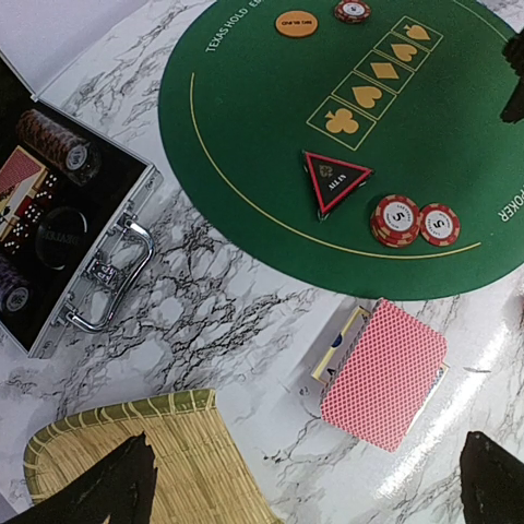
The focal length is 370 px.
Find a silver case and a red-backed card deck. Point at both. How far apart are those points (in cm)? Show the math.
Silver case: pixel (110, 235), depth ≈ 28.5 cm
Red-backed card deck: pixel (383, 371), depth ≈ 25.3 cm
Difference across the image ≈ 24.4 cm
Depth difference = 28.5 − 25.3 = 3.2 cm
Distance = √(difference across the image² + depth difference²) = √(24.4² + 3.2²) = 24.6 cm
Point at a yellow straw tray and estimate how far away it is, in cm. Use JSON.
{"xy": [192, 453], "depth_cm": 25.3}
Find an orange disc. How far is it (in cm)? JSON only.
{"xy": [296, 22], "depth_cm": 36.8}
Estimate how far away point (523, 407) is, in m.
0.279
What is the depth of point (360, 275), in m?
0.304
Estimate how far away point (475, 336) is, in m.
0.294
